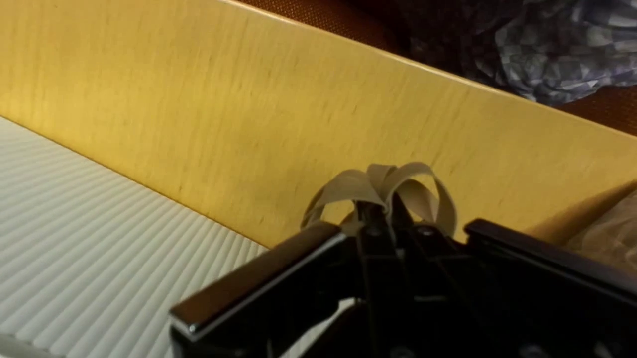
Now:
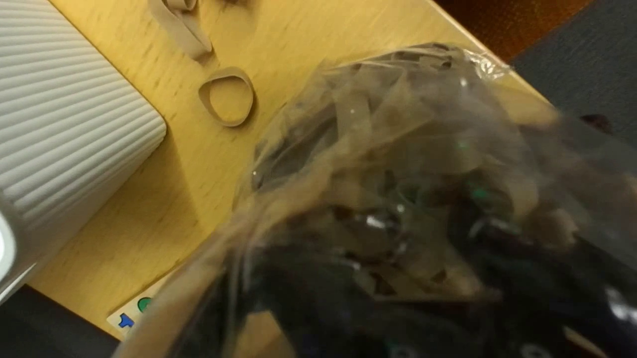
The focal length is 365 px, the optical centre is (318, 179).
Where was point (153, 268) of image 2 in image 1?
out of view
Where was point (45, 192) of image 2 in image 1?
out of view
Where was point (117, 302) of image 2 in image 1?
out of view
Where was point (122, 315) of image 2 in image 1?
out of view
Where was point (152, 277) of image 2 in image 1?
out of view
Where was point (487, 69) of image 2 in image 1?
out of view
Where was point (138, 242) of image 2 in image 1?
out of view
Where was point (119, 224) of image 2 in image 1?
out of view
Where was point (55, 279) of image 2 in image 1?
out of view
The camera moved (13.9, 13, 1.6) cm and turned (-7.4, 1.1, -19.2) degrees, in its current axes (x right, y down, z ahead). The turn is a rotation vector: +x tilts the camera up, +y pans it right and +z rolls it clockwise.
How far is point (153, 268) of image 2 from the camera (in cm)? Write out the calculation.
In image 1: out of view, so can't triangulate
Depth by eye ~ 36.6 cm
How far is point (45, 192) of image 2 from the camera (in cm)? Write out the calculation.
In image 1: out of view, so can't triangulate
Depth by eye ~ 17.7 cm
